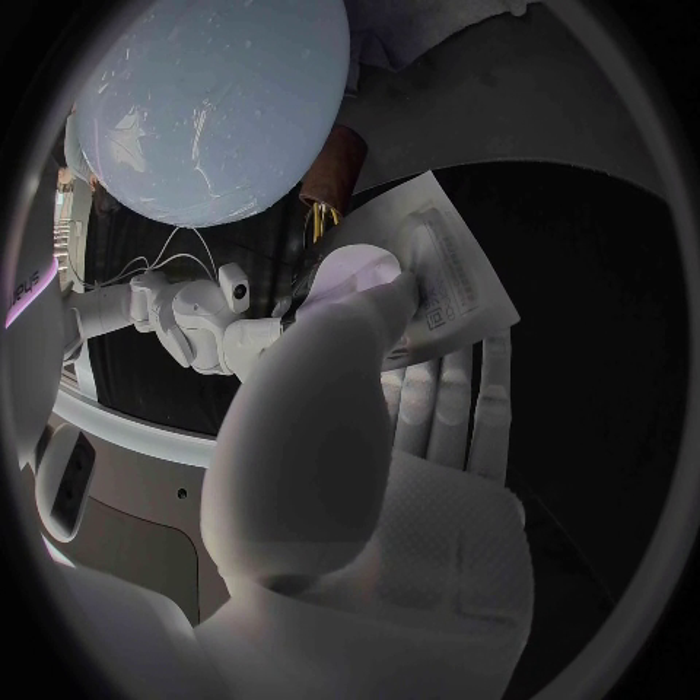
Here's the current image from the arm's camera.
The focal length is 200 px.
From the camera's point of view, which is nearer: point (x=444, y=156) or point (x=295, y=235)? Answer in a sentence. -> Point (x=444, y=156) is closest.
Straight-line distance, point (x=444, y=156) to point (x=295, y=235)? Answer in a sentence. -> The distance is about 1052mm.
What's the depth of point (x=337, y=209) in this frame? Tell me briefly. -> Maybe 282mm.
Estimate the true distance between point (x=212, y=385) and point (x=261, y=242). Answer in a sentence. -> The distance is about 848mm.
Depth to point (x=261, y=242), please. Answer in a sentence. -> It's about 1020mm away.
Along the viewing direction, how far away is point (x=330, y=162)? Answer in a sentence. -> The camera is 252mm from point (x=330, y=162).
